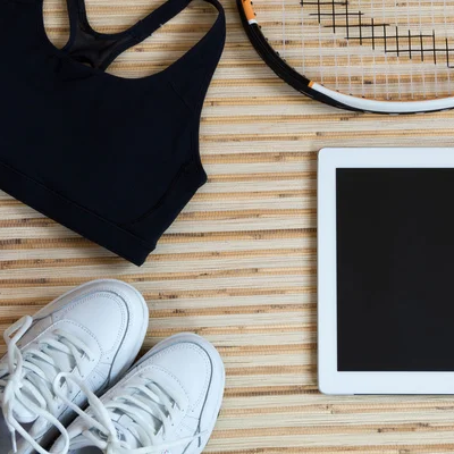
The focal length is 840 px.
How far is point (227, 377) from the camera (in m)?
0.840
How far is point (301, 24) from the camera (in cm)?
86.1
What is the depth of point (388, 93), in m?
0.853
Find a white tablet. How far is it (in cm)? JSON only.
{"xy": [415, 271], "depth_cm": 83.2}
